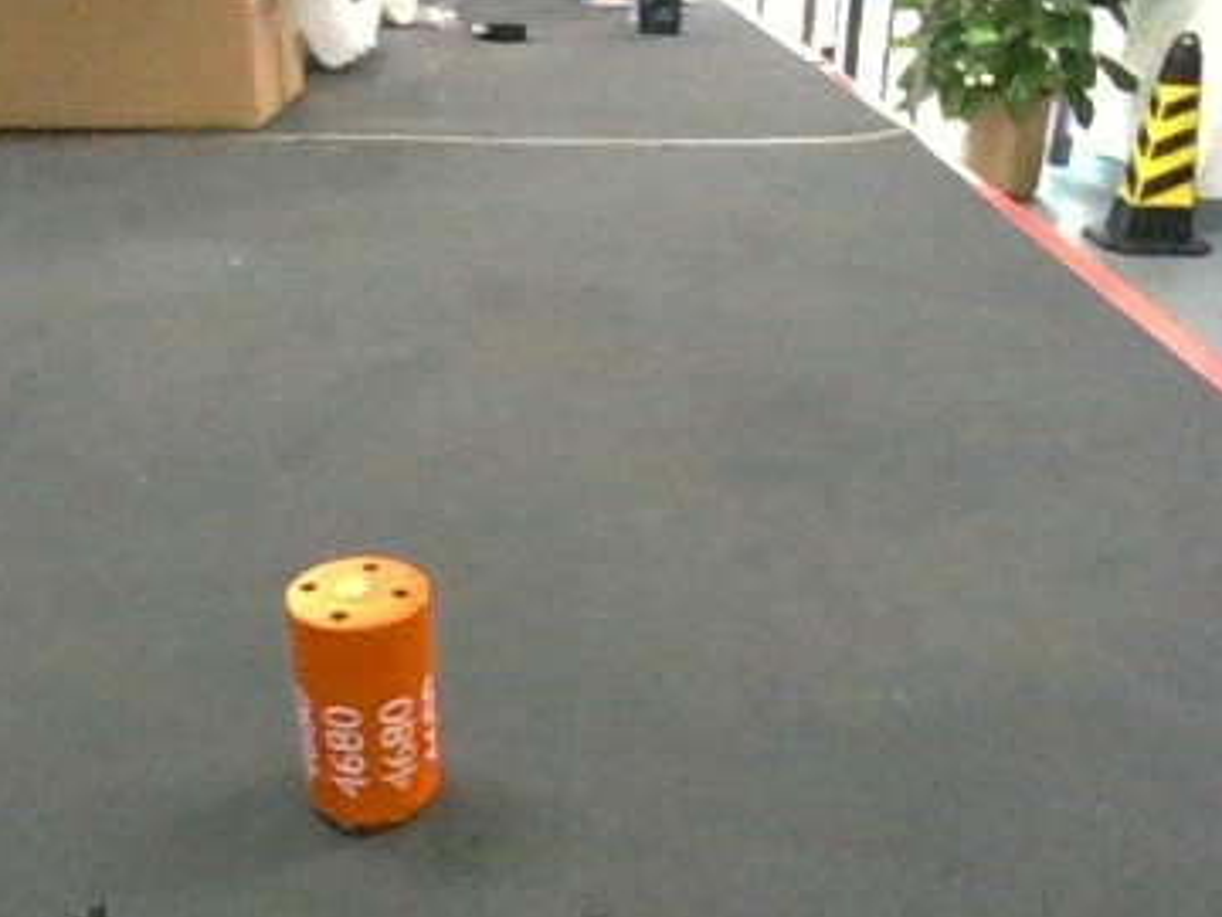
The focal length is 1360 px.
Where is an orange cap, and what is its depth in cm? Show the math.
Location: (361, 691)
Endpoints: (352, 559), (386, 829)
Size in pixels = √((386 - 352)² + (829 - 559)²) = 272 px
Real size ≈ 8.7 cm
Distance from the camera = focal length · real size / size in pixels = 1360 · 8.7 / 272 = 43.5 cm
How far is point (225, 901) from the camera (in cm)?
41.2
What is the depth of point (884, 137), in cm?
148.1
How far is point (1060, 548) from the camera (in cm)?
62.0
